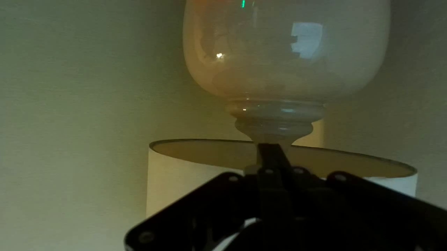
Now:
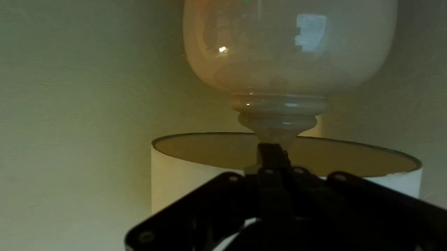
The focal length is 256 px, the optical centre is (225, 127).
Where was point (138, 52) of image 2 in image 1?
[139, 58]
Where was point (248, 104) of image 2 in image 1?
[244, 109]
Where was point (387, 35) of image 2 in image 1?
[381, 43]
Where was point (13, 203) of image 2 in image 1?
[10, 208]
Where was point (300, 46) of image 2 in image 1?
[297, 53]
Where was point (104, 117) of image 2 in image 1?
[104, 122]
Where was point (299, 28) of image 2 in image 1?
[295, 36]
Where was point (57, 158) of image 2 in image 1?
[56, 162]
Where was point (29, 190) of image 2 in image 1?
[27, 195]
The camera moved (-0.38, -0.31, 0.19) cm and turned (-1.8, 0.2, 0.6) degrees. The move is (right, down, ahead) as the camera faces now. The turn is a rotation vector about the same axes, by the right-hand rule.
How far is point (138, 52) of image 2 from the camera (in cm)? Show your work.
In image 1: (139, 58)
Lens distortion: small
With the camera's turn undone = (139, 58) rotated by (1.8, -0.2, -0.6) degrees = (136, 50)
Shift in x = 136 − 138 = -2 px, too small to triangulate
Estimated depth ≈ 44.0 cm
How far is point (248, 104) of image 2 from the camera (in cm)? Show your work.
In image 1: (244, 109)
Lens distortion: small
With the camera's turn undone = (244, 109) rotated by (1.8, -0.2, -0.6) degrees = (243, 101)
Shift in x = 243 − 248 = -5 px, too small to triangulate
Estimated depth ≈ 26.2 cm
